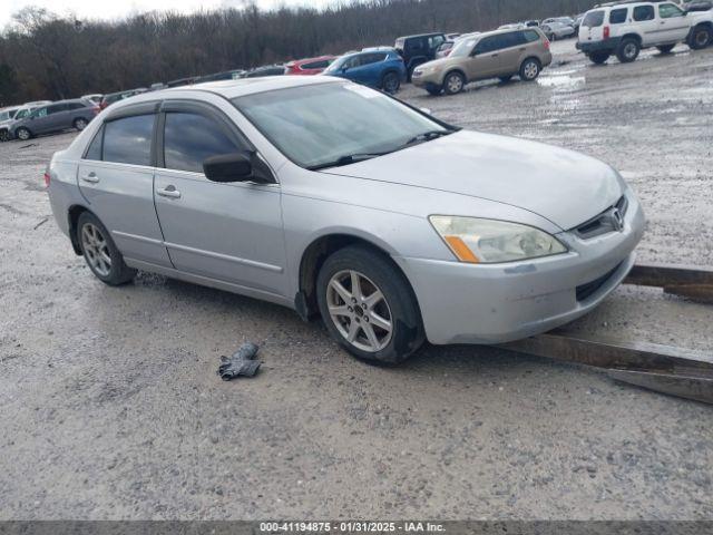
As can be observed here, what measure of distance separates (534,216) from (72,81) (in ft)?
198

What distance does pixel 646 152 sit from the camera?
28.2 feet

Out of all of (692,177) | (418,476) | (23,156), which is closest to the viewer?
(418,476)

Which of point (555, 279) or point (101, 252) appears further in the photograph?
point (101, 252)

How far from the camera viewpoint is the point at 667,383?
3.13 meters

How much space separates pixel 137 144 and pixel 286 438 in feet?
9.37

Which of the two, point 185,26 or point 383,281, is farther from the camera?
point 185,26

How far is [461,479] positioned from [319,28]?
75145mm

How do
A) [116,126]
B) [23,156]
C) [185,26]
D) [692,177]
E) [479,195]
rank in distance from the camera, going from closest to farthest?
[479,195], [116,126], [692,177], [23,156], [185,26]

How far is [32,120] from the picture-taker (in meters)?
29.3

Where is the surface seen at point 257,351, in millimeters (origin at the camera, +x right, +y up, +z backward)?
(-641, -547, -4230)

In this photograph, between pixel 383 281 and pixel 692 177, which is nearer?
pixel 383 281

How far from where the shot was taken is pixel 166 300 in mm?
5449

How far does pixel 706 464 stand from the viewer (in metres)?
2.68

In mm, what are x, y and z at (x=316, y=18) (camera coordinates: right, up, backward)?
(-4546, 28623, -74812)

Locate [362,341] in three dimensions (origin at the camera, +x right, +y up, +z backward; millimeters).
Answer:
(36, -438, -3846)

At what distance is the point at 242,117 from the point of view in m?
4.23

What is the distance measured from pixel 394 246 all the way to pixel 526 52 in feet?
66.2

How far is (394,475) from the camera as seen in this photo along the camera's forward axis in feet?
9.47

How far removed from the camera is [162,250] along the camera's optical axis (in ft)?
16.0

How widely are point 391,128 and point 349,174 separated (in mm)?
929

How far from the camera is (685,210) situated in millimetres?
5852

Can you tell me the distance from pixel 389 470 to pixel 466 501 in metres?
0.39
